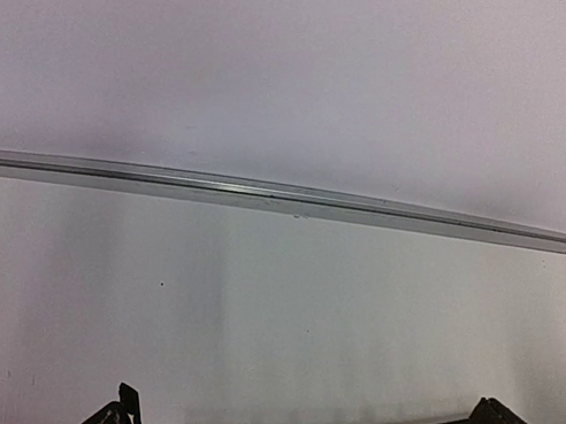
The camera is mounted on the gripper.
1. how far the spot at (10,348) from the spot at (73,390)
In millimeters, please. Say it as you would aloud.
sixty-one millimetres
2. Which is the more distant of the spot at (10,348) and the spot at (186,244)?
the spot at (186,244)
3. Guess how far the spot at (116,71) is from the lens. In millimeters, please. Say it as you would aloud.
two hundred eighty-two millimetres
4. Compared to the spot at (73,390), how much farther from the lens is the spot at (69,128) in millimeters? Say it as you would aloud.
eighty-six millimetres
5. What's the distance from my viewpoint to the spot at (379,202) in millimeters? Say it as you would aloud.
four hundred thirty-nine millimetres
